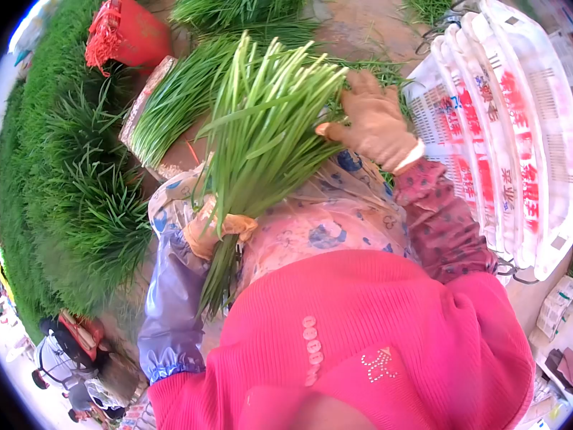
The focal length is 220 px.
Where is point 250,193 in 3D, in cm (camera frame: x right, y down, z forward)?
(-5.1, -3.0, 30.3)

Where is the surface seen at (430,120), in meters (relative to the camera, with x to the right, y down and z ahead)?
(0.479, -0.319, 0.573)

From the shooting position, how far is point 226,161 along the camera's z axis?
27.9cm

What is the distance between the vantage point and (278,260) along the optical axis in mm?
290

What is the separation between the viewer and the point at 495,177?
34.8cm

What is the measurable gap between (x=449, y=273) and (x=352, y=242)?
14.0 centimetres

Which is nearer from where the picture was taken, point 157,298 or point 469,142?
point 157,298

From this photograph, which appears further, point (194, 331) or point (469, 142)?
point (469, 142)

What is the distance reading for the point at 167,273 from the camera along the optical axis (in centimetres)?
28.9

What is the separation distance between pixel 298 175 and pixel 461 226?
253 mm

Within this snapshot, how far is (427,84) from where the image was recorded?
1.623 feet

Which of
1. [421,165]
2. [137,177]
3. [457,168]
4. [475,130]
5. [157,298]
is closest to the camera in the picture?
[421,165]

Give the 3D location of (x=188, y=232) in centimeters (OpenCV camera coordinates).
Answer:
(-14.2, 2.5, 29.6)

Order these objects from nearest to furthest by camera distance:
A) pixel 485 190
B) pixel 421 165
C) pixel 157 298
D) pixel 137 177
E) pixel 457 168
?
pixel 421 165
pixel 157 298
pixel 485 190
pixel 457 168
pixel 137 177

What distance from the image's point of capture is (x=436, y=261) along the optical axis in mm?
250

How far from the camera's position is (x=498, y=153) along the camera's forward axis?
32.4 cm

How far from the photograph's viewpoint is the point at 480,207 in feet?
1.43

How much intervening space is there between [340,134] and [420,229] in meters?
0.18

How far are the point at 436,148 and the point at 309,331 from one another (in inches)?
29.29

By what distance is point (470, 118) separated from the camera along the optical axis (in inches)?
14.73

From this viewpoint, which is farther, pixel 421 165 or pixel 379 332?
pixel 421 165

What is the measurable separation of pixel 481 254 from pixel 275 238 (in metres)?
0.28

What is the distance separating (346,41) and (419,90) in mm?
390
